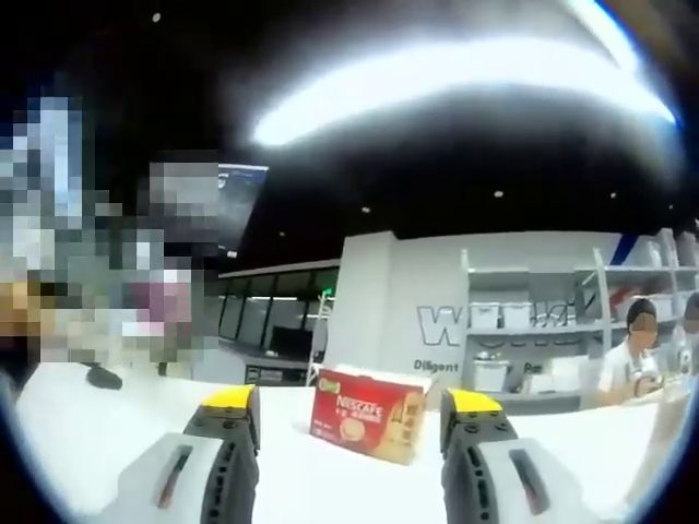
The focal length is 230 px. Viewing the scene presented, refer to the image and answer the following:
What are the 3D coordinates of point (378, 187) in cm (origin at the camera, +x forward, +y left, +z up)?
(229.1, -29.2, 101.3)

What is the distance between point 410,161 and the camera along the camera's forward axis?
1877 mm

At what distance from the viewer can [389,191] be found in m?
2.314

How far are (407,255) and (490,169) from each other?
5.094 feet

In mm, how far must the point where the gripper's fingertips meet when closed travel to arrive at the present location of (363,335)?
2572

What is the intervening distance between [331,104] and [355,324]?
2.302m

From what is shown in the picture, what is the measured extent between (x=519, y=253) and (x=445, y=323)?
1257mm

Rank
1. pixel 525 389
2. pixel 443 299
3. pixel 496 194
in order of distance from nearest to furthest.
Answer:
pixel 525 389 → pixel 496 194 → pixel 443 299

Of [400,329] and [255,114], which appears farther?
[400,329]

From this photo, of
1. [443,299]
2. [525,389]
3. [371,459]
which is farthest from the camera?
[443,299]

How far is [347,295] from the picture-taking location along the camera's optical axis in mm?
2913

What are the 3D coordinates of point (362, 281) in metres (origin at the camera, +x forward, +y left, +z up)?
(2.891, -0.141, 0.022)

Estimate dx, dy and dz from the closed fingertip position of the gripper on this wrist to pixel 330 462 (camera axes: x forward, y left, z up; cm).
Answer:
(19.8, 4.8, -26.9)

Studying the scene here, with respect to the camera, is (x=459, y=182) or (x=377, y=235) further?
(x=377, y=235)

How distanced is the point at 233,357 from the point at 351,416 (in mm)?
2123

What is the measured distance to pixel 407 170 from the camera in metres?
1.997

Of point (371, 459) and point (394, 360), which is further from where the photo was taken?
point (394, 360)

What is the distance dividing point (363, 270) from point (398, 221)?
76.4 centimetres

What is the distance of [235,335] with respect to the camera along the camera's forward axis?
445.4 centimetres

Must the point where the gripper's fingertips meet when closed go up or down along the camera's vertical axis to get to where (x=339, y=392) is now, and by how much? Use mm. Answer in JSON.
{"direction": "down", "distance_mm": 177}

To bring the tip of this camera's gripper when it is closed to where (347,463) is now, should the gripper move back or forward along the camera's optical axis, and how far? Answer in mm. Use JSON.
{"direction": "forward", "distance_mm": 203}

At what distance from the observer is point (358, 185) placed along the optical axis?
229.5cm

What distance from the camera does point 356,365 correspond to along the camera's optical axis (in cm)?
254.2

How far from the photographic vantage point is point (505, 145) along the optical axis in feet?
4.569

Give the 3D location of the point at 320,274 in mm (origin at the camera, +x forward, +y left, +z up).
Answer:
(4099, 537, 148)

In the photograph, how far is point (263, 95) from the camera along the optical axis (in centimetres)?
129.8

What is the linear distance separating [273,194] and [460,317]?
2.634m
